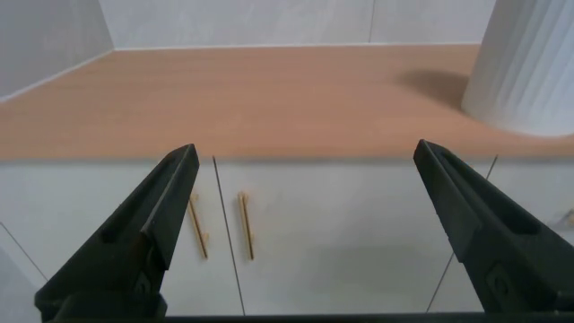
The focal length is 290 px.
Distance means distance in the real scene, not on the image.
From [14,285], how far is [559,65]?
3.199 feet

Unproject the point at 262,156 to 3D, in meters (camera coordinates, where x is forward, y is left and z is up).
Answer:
(0.389, 0.031, 0.012)

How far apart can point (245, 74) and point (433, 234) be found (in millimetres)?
500

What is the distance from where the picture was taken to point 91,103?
0.516 meters

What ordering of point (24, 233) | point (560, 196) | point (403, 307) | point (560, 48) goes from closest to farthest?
point (560, 48)
point (560, 196)
point (24, 233)
point (403, 307)

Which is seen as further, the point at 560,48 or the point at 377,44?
the point at 377,44

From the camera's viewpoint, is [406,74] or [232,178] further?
[406,74]

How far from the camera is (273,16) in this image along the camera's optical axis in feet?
2.773

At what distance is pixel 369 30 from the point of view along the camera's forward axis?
860 mm

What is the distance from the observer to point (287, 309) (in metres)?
0.658

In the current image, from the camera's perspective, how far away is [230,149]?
0.385m

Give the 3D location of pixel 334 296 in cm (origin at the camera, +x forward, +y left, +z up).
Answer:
(61.9, -10.3, -28.0)

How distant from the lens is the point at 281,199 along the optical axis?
0.452 m

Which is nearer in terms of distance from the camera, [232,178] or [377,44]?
[232,178]

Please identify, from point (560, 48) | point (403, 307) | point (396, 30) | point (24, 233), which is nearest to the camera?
point (560, 48)

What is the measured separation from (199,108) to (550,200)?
22.71 inches

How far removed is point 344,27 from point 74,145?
0.758m

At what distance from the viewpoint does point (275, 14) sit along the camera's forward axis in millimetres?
842

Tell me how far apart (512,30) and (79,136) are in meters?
0.597

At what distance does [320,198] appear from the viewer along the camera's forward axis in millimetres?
450

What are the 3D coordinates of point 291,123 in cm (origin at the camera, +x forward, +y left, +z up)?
(42.8, -0.9, 6.2)

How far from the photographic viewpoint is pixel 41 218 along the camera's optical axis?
19.92 inches

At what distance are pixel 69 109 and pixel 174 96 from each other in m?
0.174
